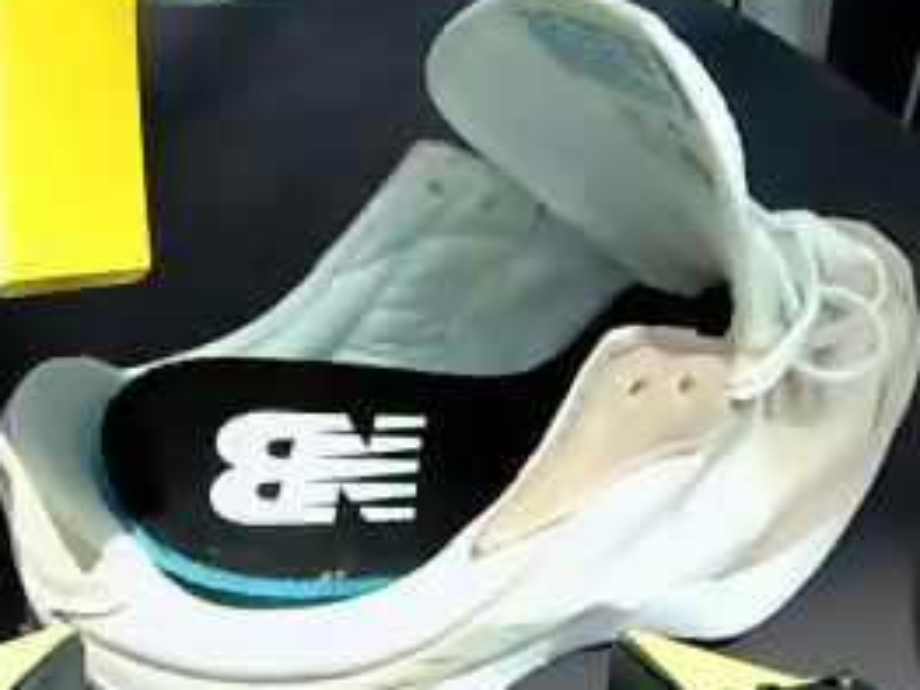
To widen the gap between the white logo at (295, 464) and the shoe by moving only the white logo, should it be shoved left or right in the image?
Left.
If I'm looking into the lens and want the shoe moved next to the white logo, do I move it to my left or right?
Right.
